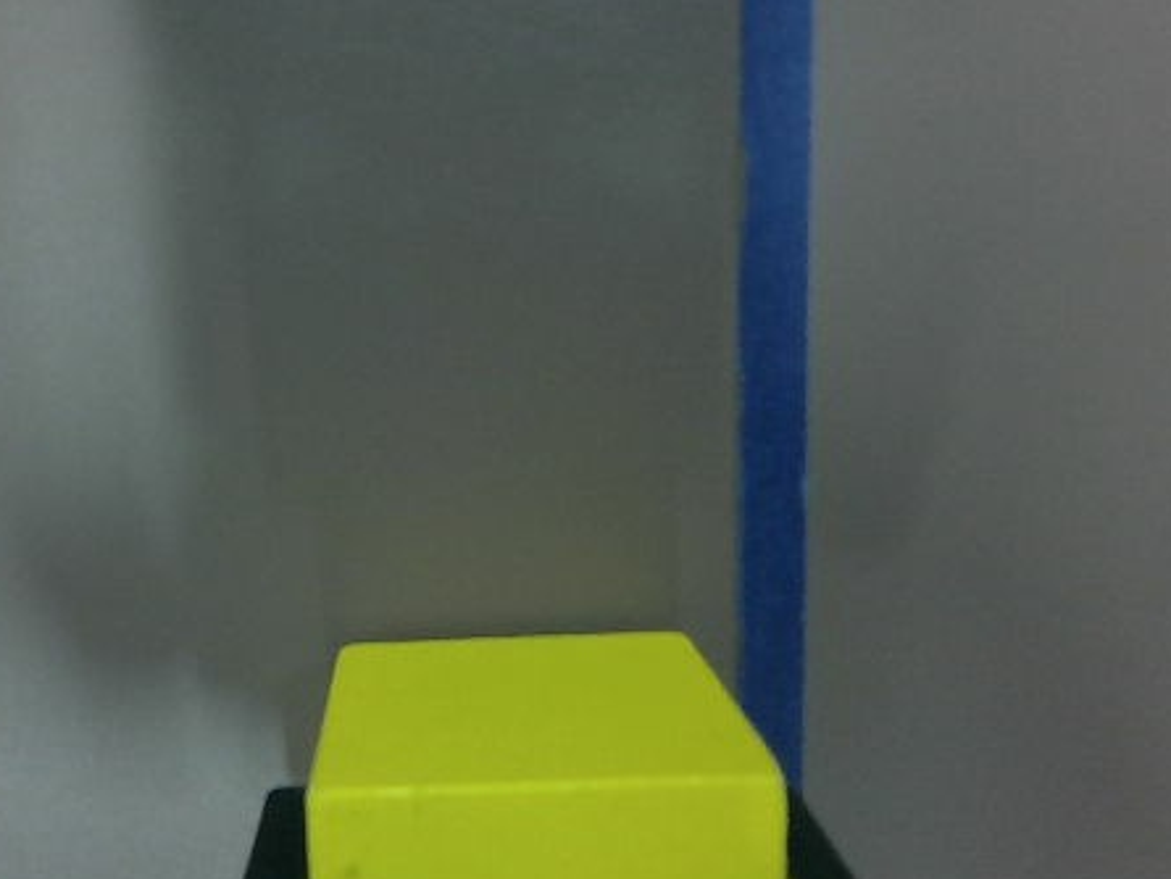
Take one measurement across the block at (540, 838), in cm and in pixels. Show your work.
True size ≈ 4.8 cm
Edge pixels: (309, 838), (782, 838)
Size in pixels = 782 - 309 = 473 px
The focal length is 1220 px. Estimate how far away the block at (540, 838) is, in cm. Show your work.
Depth = focal length · true size / size in pixels = 1220 · 4.8 / 473 = 12.4 cm
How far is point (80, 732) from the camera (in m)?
0.177
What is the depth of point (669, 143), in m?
0.169
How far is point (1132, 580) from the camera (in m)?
0.180
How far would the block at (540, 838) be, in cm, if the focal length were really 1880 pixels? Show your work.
Depth = focal length · true size / size in pixels = 1880 · 4.8 / 473 = 19.1 cm
